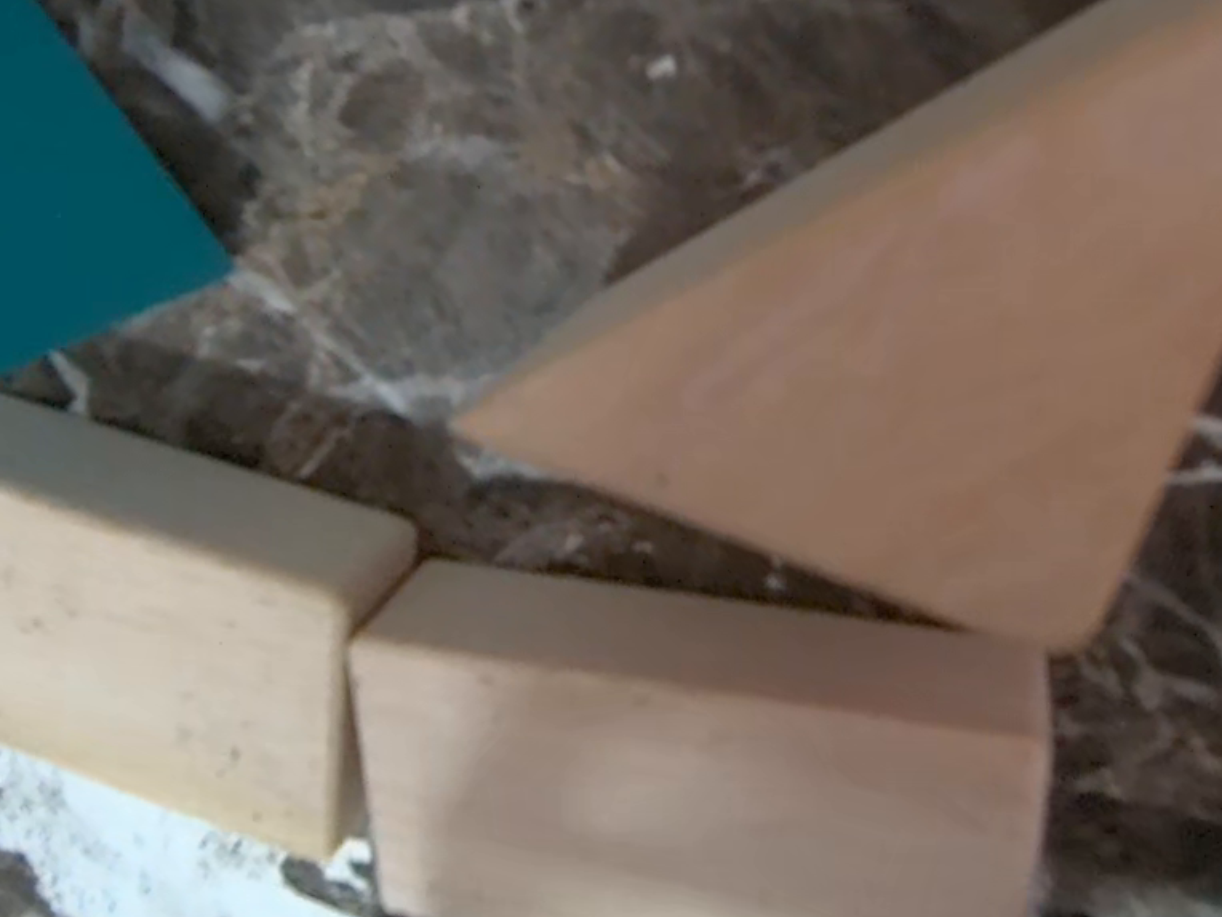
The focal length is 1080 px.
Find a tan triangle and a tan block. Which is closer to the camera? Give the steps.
Tan triangle: pixel (898, 381), depth ≈ 6.0 cm
Tan block: pixel (87, 594), depth ≈ 10.0 cm
Depths: 6.0 < 10.0
Closer to the camera: tan triangle
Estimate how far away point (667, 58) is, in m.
0.087
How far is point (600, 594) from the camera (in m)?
0.097
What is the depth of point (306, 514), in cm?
10.2
